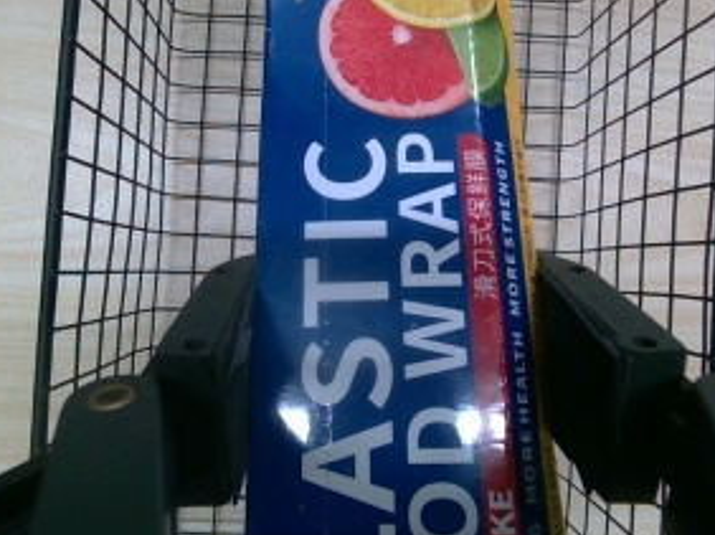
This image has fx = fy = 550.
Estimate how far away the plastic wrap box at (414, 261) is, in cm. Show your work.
Real size ≈ 4.5 cm
Edge pixels: (257, 261), (533, 261)
Size in pixels = 533 - 257 = 276 px
Distance from the camera = focal length * real size / size in pixels = 550 * 4.5 / 276 = 9.0 cm
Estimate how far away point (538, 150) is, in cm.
20.3
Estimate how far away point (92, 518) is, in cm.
4.9
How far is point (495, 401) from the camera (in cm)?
8.3
